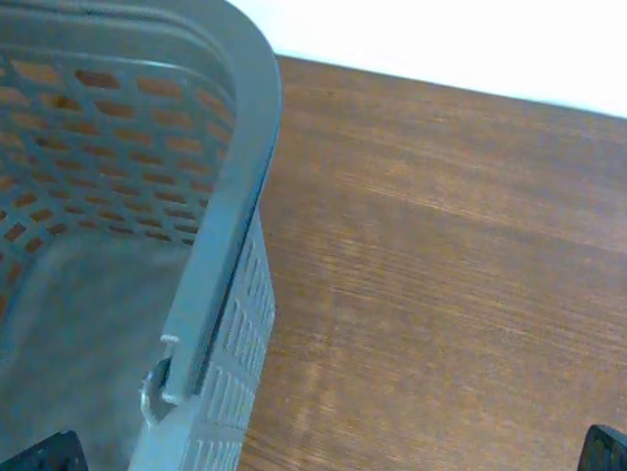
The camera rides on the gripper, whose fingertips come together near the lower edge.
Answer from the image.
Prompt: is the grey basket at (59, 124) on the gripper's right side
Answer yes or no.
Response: no

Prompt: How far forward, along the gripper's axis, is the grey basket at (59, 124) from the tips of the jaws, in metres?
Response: 0.256 metres forward.

